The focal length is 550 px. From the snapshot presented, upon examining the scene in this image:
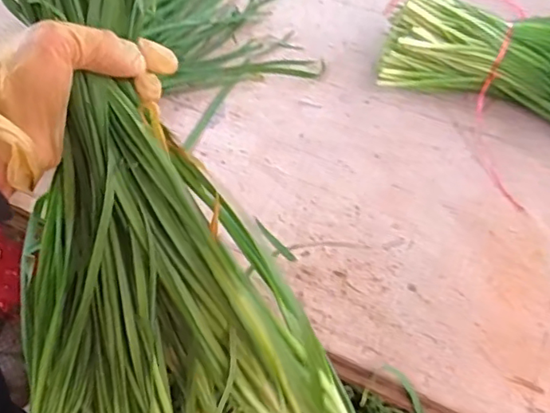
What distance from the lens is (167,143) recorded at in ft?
1.02

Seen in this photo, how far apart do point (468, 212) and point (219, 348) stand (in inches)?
14.22

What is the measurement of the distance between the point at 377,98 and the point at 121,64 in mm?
433

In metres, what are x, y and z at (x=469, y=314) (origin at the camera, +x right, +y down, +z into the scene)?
(0.176, 0.102, 0.534)

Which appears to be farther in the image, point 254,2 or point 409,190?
point 254,2

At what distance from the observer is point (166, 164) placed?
0.31 metres

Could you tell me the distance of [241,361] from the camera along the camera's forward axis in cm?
33.6

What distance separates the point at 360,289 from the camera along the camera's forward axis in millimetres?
534

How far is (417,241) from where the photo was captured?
57.2 cm

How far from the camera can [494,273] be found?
22.17 inches

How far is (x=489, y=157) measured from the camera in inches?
25.39

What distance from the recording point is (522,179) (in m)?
0.63

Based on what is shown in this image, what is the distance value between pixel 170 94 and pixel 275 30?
0.570 ft

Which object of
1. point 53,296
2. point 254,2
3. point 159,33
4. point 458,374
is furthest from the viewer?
point 254,2

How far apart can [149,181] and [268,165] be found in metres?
0.31

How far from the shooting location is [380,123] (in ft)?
2.16

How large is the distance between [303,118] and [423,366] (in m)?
0.30

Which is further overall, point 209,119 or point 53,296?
point 209,119

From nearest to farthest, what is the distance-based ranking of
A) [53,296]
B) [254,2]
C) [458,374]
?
[53,296], [458,374], [254,2]

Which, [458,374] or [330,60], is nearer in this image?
[458,374]

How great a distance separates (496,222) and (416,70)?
19.0 cm

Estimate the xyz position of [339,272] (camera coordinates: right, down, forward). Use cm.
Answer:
(5.9, 6.5, 54.2)

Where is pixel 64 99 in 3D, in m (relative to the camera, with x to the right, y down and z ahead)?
(-0.112, -0.056, 0.284)
